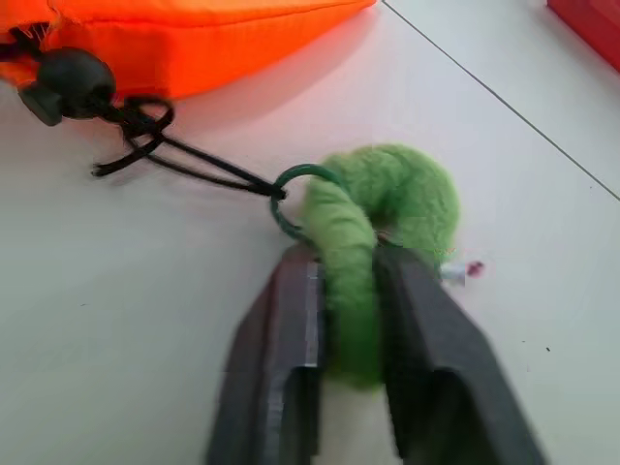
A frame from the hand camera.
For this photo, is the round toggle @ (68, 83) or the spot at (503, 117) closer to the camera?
round toggle @ (68, 83)

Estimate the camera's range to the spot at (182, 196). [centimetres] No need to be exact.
11

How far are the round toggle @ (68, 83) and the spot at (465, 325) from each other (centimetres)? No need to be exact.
9

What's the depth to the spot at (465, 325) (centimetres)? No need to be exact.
6

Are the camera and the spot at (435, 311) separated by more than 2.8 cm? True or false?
True

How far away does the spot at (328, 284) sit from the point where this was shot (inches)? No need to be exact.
3

